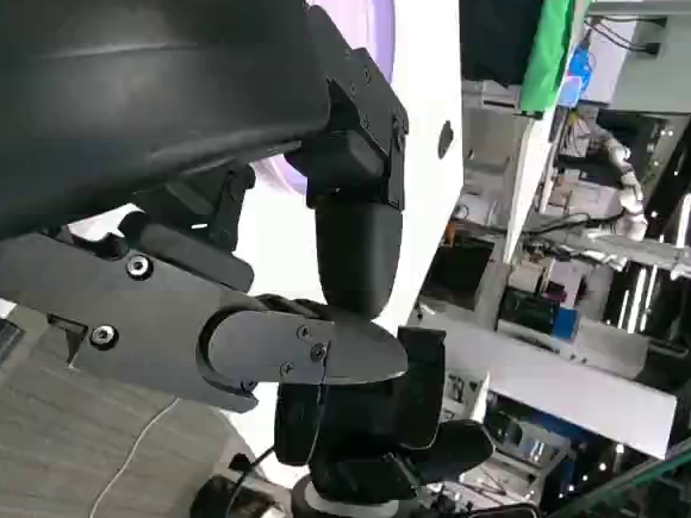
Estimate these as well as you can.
Between the plate located at (372, 16) and the spot at pixel (615, 429), what's the distance?
Answer: Best guess: 3.30 meters.
Distance of the plate located at (372, 16) from the lens?
Answer: About 0.38 meters.
How do the spot at pixel (615, 429) and the spot at pixel (61, 403) compare, which is closer to the camera?
Answer: It looks like the spot at pixel (61, 403) is nearer.
Depth difference? the spot at pixel (553, 434) vs. the spot at pixel (431, 162).
Answer: About 3.18 meters further away.
How far is the spot at pixel (664, 18) from where the picture was taken?
Answer: 1.33 meters from the camera.
